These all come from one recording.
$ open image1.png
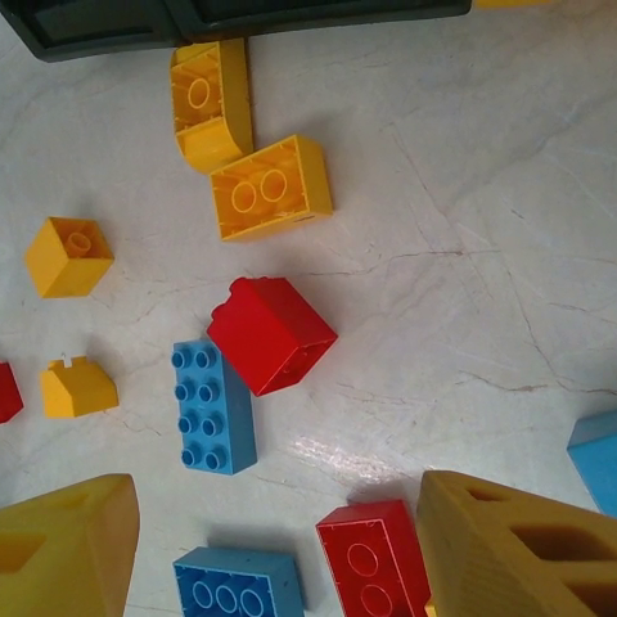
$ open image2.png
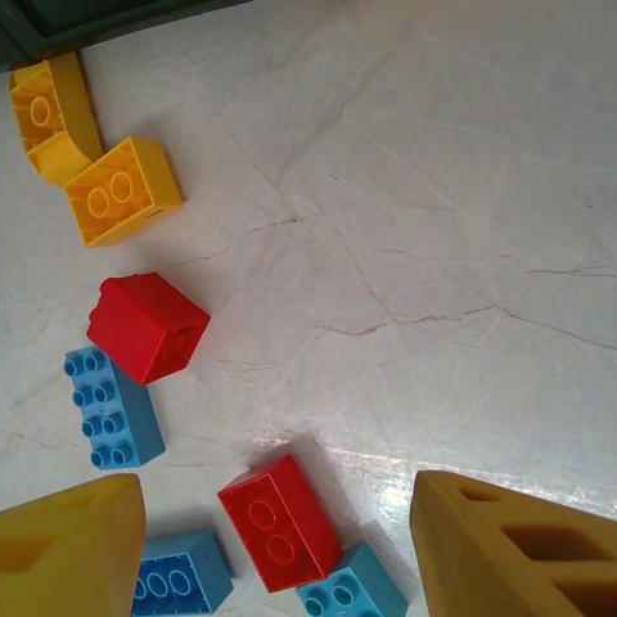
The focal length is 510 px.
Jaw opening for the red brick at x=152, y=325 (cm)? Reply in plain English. Probably around 5.2 centimeters.
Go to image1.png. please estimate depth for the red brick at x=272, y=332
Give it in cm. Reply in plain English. 20.1 centimeters.
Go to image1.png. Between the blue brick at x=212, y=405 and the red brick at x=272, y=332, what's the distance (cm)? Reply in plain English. Roughly 6.0 centimeters in a straight line.
